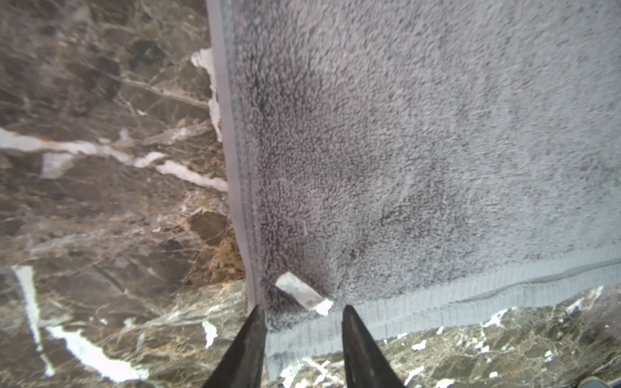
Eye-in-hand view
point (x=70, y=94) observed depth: 79 millimeters.
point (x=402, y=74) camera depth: 91 millimeters.
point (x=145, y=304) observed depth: 105 millimeters.
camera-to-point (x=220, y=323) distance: 117 millimeters.
